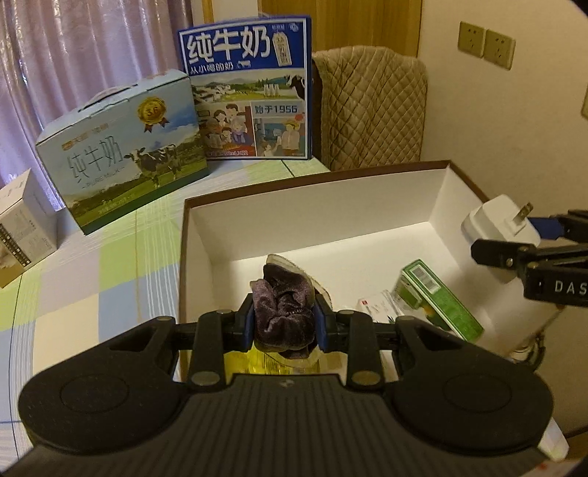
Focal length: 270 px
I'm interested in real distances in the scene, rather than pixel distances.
From the spot at 385,105 to the spot at 125,167 it is 64cm.
The spot at 261,327 has a depth from the camera of 13cm.
Between the spot at 385,105 and the spot at 84,117, the one lying at greater depth is the spot at 385,105.
The z-distance from the camera to the spot at 312,444 is 4cm.
